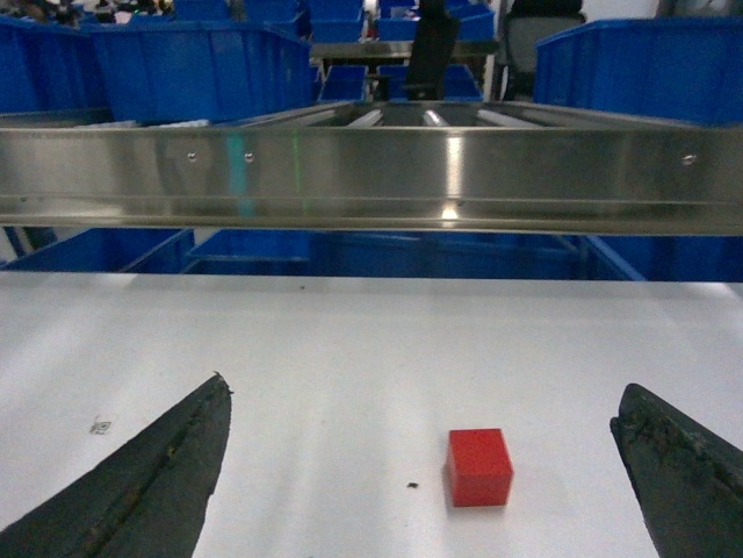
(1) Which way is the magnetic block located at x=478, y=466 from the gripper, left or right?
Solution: Right
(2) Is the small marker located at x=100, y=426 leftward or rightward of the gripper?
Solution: Left
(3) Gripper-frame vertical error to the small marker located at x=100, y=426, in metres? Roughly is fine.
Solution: Down: 0.21 m
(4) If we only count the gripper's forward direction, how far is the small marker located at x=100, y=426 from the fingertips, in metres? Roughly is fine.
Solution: 0.18 m
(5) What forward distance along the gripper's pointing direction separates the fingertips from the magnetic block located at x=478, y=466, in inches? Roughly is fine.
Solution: 5 in
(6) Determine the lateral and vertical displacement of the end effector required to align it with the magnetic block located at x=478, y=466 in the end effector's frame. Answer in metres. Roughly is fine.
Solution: Right: 0.05 m, down: 0.17 m
